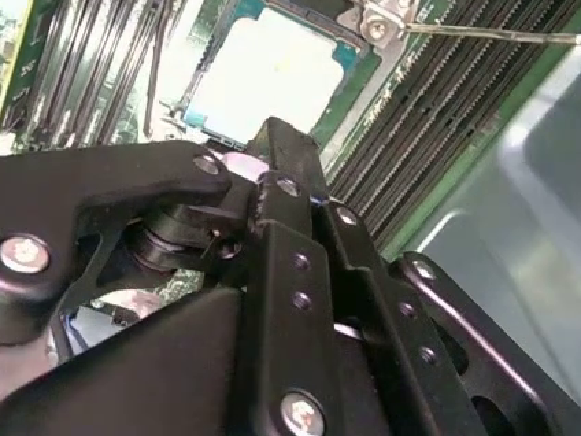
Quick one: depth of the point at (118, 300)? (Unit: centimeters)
~26.0 cm
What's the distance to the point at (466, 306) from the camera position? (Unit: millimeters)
~118 mm
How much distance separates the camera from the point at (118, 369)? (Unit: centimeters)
~6.4 cm
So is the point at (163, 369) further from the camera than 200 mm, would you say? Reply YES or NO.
NO
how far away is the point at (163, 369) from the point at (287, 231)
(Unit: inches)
~1.6 in
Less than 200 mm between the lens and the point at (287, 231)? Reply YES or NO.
YES
